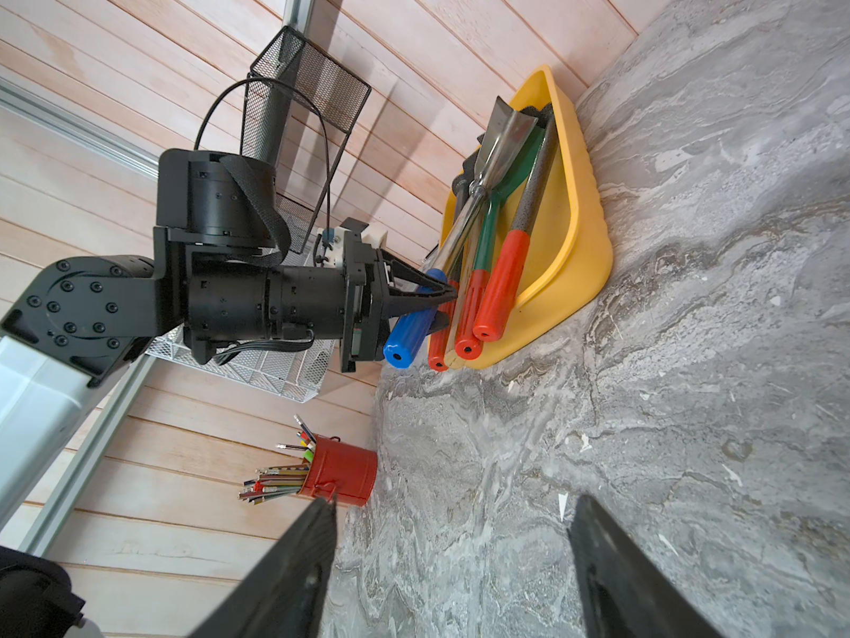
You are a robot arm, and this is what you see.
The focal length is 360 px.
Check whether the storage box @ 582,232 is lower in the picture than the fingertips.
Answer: no
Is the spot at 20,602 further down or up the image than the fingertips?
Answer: down
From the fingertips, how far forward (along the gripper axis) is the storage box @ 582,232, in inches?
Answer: 9.3
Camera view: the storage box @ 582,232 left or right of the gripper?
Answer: right
